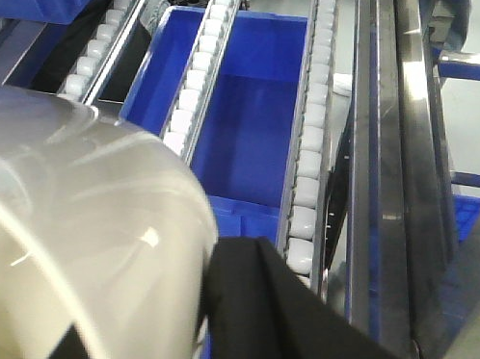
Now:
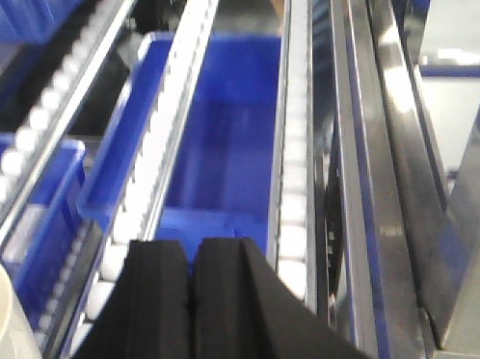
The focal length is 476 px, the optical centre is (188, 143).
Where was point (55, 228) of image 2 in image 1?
hidden
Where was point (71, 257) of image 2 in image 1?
hidden
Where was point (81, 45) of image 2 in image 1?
[104, 25]
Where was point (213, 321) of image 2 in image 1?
on the gripper
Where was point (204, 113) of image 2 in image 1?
[219, 87]
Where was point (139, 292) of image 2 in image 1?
on the gripper
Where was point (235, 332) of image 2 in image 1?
on the gripper
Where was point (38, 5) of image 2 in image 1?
out of view
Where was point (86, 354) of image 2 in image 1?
on the gripper
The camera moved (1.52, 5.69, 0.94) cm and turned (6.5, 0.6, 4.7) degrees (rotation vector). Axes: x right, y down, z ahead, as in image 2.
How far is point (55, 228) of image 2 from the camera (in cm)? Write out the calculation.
Match in image 1: hidden, so can't triangulate
Estimated depth ≈ 92.8 cm
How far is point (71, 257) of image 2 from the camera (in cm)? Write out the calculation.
Match in image 1: hidden, so can't triangulate
Estimated depth ≈ 100.6 cm
